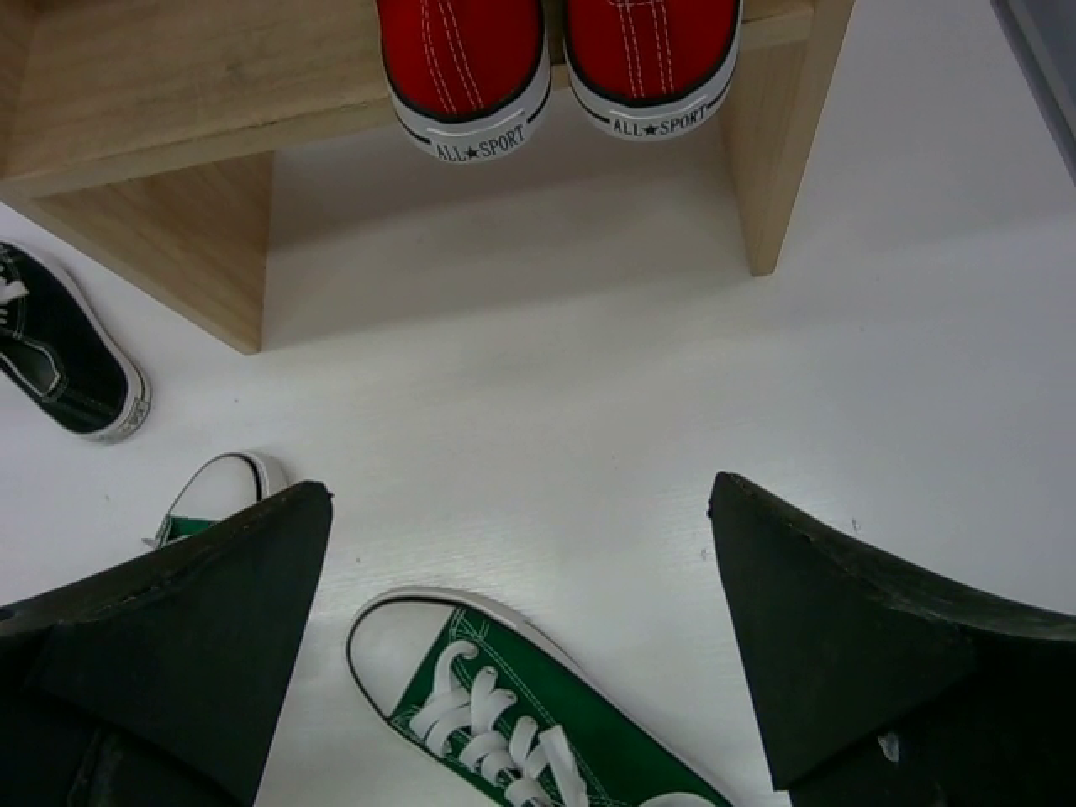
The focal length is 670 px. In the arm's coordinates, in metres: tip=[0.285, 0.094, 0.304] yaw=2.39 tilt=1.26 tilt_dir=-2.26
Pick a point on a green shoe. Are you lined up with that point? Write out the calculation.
Green shoe: pixel (454, 668)
Going straight down, the gripper lands at: (627, 608)
Offset right in the picture ≈ -0.093 m
Offset up in the picture ≈ -0.034 m
Picture right, in the arm's axes = (cos(yaw), sin(yaw)) = (cos(2.39), sin(2.39)) = (-0.731, 0.683)
Picture up, in the arm's axes = (-sin(yaw), cos(yaw)) = (-0.683, -0.731)
Move = offset right × picture right + offset up × picture up = -0.093 × (-0.731, 0.683) + (-0.034) × (-0.683, -0.731) = (0.091, -0.039) m
Target = tip + move = (0.285, 0.094) + (0.091, -0.039) = (0.376, 0.055) m
Distance to move = √(0.091² + (-0.039)²) = 0.099 m
Lined up (within 0.02 m)? 0.099 ≥ 0.02, so no
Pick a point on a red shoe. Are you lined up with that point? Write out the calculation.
Red shoe: pixel (464, 59)
Going straight down, the gripper lands at: (627, 608)
Offset right in the picture ≈ -0.020 m
Offset up in the picture ≈ 0.151 m
Picture right, in the arm's axes = (cos(yaw), sin(yaw)) = (cos(2.39), sin(2.39)) = (-0.731, 0.683)
Picture up, in the arm's axes = (-sin(yaw), cos(yaw)) = (-0.683, -0.731)
Move = offset right × picture right + offset up × picture up = -0.020 × (-0.731, 0.683) + 0.151 × (-0.683, -0.731) = (-0.089, -0.124) m
Target = tip + move = (0.285, 0.094) + (-0.089, -0.124) = (0.196, -0.030) m
Distance to move = √((-0.089)² + (-0.124)²) = 0.153 m
Lined up (within 0.02 m)? 0.153 ≥ 0.02, so no
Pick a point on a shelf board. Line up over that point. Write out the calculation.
Shelf board: pixel (140, 88)
Going straight down, the gripper lands at: (627, 608)
Offset right in the picture ≈ -0.196 m
Offset up in the picture ≈ 0.222 m
Picture right, in the arm's axes = (cos(yaw), sin(yaw)) = (cos(2.39), sin(2.39)) = (-0.731, 0.683)
Picture up, in the arm's axes = (-sin(yaw), cos(yaw)) = (-0.683, -0.731)
Move = offset right × picture right + offset up × picture up = -0.196 × (-0.731, 0.683) + 0.222 × (-0.683, -0.731) = (-0.008, -0.296) m
Target = tip + move = (0.285, 0.094) + (-0.008, -0.296) = (0.277, -0.202) m
Distance to move = √((-0.008)² + (-0.296)²) = 0.296 m
Lined up before moving (within 0.02 m)? 0.296 ≥ 0.02, so no
